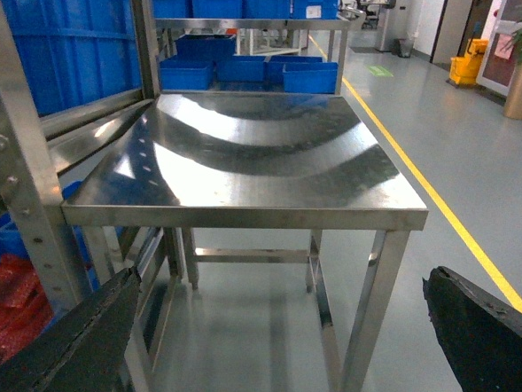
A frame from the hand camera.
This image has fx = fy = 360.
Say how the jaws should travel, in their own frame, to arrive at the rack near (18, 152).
291 millimeters to the left / 95 millimeters down / 317 millimeters forward

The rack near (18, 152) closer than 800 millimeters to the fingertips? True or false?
true

